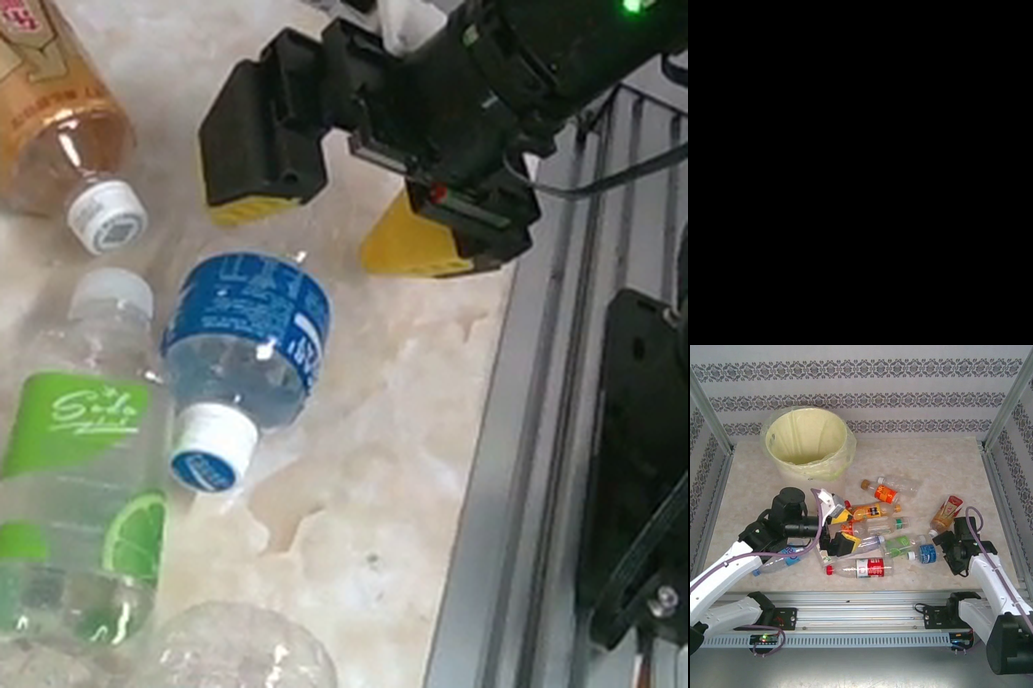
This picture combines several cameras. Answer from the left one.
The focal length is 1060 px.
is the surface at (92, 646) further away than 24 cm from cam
yes

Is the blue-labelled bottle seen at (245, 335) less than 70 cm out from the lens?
yes

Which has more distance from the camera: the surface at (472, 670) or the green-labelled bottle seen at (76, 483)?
the surface at (472, 670)

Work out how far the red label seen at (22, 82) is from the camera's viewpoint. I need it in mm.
447 mm

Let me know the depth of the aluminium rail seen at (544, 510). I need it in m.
0.480 m

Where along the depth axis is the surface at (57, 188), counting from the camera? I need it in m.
0.467 m

